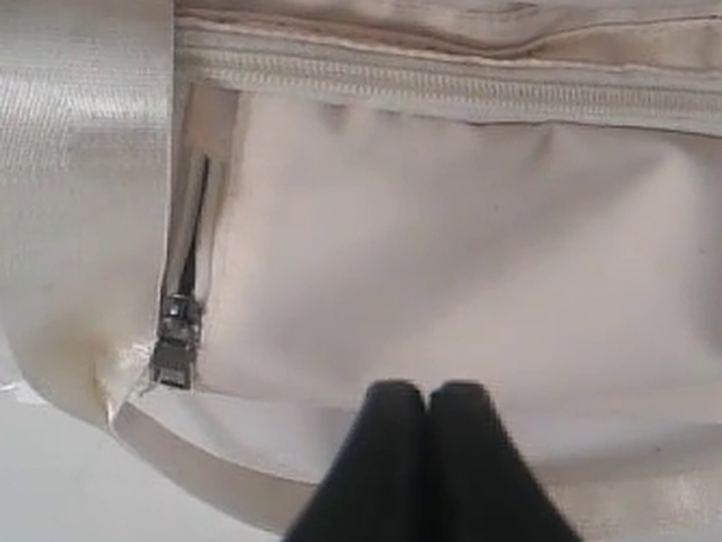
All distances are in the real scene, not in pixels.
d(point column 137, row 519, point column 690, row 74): 22 centimetres
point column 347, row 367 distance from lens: 29 centimetres
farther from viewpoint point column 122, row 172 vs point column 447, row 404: Point column 122, row 172
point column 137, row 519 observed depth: 35 centimetres
